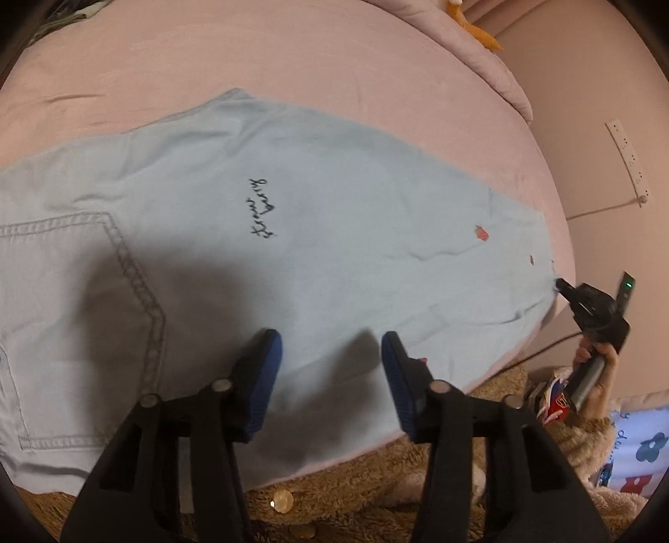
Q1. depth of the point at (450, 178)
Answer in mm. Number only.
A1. 224

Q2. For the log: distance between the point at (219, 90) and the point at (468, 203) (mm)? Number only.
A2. 242

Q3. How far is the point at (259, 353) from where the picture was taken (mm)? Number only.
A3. 95

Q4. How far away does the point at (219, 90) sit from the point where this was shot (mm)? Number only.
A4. 127

